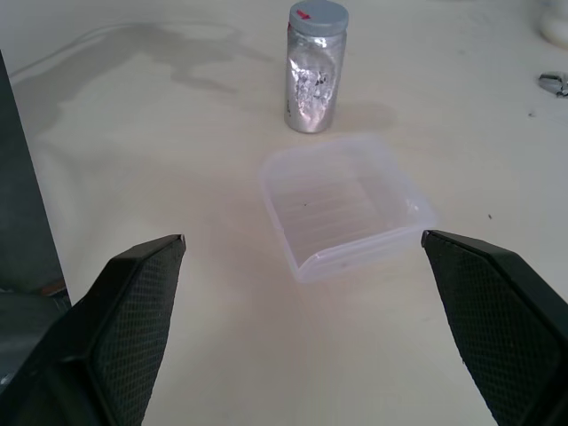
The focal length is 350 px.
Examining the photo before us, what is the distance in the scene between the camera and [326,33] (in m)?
0.286

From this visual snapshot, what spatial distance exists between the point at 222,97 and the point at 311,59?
12.7cm

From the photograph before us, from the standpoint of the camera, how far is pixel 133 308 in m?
0.067

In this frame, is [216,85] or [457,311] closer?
[457,311]

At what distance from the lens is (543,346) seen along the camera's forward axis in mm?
58

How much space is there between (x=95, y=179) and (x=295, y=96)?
0.648 ft

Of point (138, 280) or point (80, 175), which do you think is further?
point (80, 175)

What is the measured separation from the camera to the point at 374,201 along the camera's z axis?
0.976 feet

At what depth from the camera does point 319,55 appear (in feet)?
0.981

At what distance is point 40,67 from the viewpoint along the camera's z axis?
0.413 m

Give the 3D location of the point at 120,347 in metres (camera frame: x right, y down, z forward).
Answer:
(-0.028, 0.025, 0.062)

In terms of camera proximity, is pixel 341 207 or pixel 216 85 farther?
pixel 216 85

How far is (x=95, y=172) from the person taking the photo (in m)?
0.315

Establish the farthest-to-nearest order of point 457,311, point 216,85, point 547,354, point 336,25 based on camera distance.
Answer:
point 216,85 → point 336,25 → point 457,311 → point 547,354

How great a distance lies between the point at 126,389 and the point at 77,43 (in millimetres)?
506

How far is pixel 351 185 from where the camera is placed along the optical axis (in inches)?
12.20

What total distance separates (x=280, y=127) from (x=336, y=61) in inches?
3.43

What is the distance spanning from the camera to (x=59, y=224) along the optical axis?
0.279 m

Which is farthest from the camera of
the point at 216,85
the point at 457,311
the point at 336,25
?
the point at 216,85

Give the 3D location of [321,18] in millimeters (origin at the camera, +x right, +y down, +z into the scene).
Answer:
(34, -155, 286)

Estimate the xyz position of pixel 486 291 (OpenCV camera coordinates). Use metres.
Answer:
(0.043, 0.017, 0.073)

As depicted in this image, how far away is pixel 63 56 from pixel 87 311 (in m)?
0.479
